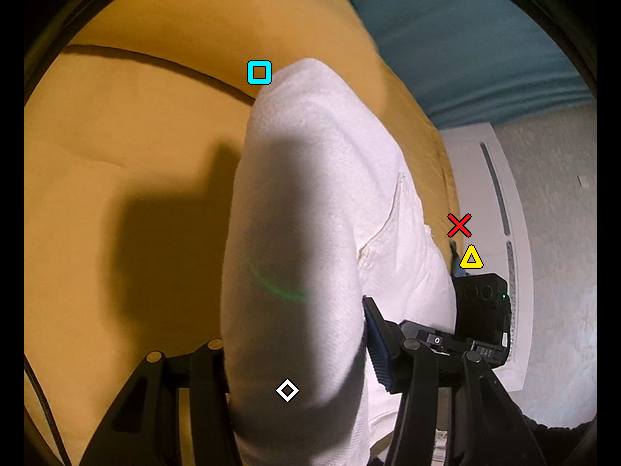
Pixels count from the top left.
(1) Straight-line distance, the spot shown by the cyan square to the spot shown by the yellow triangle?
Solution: Measured point to point, the spot shown by the cyan square and the spot shown by the yellow triangle are 1.392m apart.
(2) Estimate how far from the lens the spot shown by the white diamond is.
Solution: In this image, the depth of the spot shown by the white diamond is roughly 0.068m.
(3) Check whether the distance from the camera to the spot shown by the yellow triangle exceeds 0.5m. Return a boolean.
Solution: True
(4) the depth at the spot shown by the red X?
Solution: From where the picture was taken, the spot shown by the red X is about 1.070m away.
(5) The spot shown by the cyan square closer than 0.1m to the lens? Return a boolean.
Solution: False
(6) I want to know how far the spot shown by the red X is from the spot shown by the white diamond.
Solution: The estimated distance from the spot shown by the white diamond to the spot shown by the red X is 1.327m.
